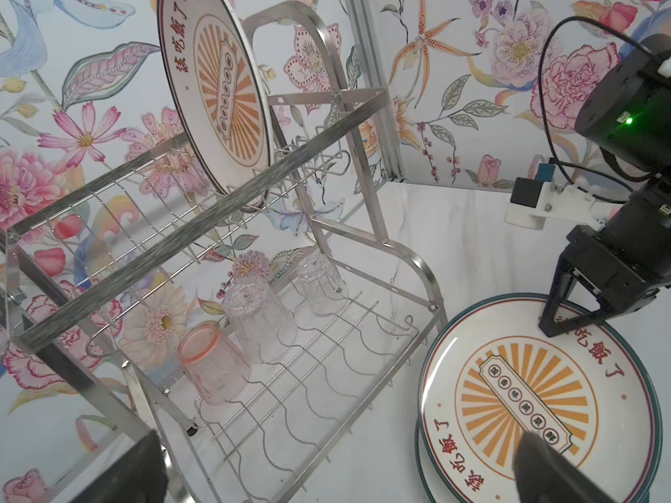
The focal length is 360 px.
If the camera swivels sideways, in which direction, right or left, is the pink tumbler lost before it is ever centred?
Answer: Right.
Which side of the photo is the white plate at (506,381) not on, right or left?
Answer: Left.
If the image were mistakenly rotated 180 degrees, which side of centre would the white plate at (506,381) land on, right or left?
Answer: Left.
